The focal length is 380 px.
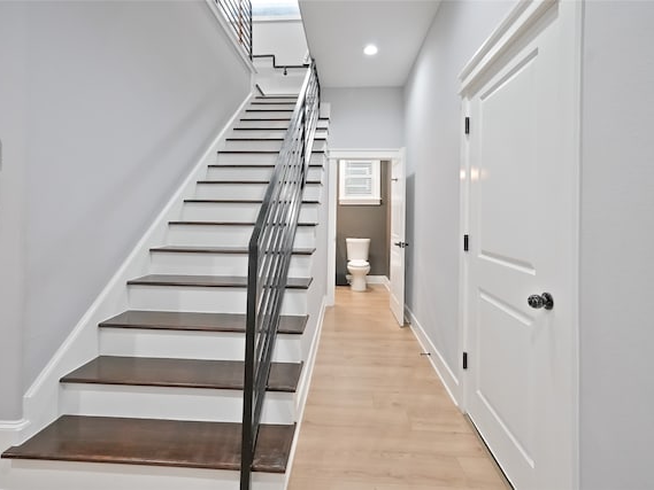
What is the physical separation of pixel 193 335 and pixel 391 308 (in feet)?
10.9

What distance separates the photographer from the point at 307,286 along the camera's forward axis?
218 centimetres

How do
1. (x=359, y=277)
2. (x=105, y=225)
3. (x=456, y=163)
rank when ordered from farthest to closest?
(x=359, y=277) > (x=456, y=163) > (x=105, y=225)

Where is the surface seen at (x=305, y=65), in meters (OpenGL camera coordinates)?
(-0.35, 2.88, -6.02)

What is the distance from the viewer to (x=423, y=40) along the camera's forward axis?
12.2 feet

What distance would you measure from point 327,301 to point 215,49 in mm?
3125

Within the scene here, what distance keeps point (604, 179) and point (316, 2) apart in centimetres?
290

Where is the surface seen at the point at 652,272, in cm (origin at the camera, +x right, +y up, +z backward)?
(78, -7, -91)

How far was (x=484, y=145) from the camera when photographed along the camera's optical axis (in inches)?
79.4

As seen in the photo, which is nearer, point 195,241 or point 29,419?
point 29,419

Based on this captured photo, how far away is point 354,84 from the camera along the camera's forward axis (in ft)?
16.2

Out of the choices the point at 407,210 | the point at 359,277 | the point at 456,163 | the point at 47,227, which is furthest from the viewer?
the point at 359,277

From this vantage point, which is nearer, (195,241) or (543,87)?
(543,87)

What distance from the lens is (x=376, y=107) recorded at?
4984 mm

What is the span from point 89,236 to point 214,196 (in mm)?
1328

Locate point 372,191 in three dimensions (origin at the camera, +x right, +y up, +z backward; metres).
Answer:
(0.83, 0.98, -6.80)

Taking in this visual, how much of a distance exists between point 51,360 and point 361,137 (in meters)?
4.17

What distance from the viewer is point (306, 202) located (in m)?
2.90

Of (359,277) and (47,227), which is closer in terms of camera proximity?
(47,227)

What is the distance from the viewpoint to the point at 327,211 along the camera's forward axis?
14.7 ft

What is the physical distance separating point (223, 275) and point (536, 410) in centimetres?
187

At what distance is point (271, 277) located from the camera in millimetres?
1778

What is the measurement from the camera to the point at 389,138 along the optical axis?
4.95m
